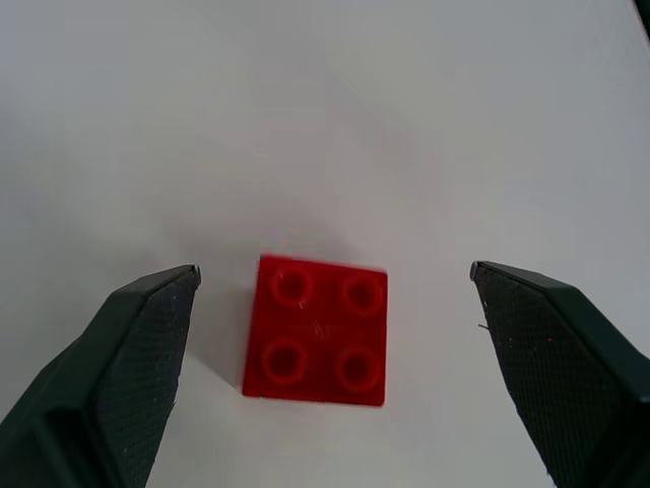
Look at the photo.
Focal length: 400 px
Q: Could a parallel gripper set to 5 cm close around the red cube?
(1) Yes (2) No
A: 1
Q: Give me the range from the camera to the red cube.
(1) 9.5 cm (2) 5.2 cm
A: 1
